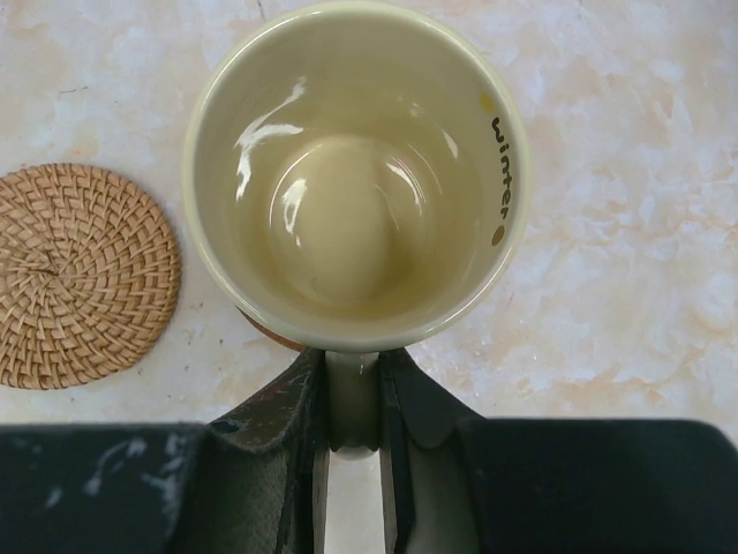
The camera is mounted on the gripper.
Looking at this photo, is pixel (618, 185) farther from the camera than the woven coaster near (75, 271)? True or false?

true

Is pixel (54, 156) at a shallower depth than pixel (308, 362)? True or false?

false

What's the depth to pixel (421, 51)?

Estimated at 4.4 inches.

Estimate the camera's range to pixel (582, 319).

The camera is 8.4 inches from pixel (582, 319).

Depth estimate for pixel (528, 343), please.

The depth is 8.2 inches.

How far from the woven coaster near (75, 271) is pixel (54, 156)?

approx 2.2 inches

